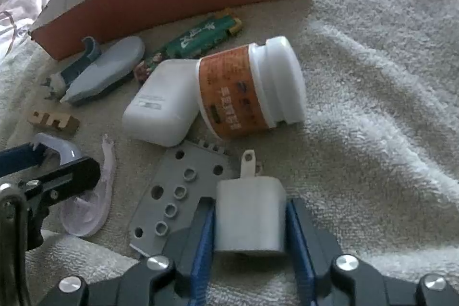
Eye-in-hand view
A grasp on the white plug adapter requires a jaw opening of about 26 mm.
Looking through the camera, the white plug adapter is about 102 mm away.
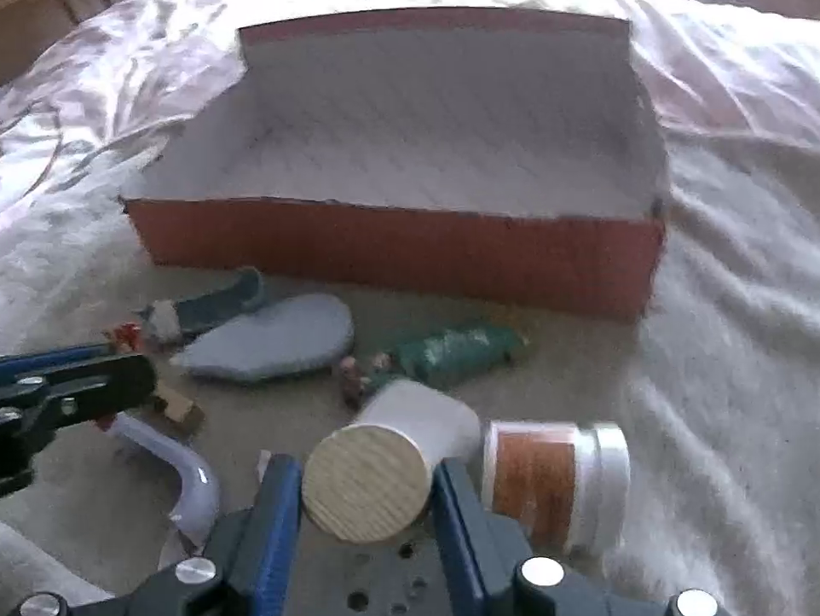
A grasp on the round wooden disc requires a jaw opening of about 29 mm.
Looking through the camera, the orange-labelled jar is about 134 mm away.
